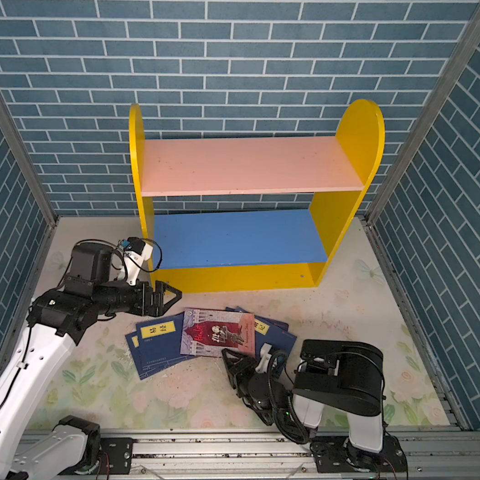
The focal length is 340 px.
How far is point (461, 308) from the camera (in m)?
0.850
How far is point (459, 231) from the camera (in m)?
0.857
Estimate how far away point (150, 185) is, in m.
0.734
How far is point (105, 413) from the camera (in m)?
0.818
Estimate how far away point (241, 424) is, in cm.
80.0
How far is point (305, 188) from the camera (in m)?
0.736
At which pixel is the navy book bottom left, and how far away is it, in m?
(132, 339), 0.927 m
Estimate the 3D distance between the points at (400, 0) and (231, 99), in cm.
43.6
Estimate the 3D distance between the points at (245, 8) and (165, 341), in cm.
84.4
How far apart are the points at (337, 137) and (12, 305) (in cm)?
106.1
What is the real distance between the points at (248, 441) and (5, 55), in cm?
113.0
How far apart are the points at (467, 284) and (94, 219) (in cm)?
116.7
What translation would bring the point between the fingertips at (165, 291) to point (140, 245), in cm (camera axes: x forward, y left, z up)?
-6.0, 4.4, 10.0
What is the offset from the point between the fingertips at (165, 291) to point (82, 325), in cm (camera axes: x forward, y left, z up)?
-21.6, 10.5, -2.3
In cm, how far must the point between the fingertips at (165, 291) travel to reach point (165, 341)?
24.7
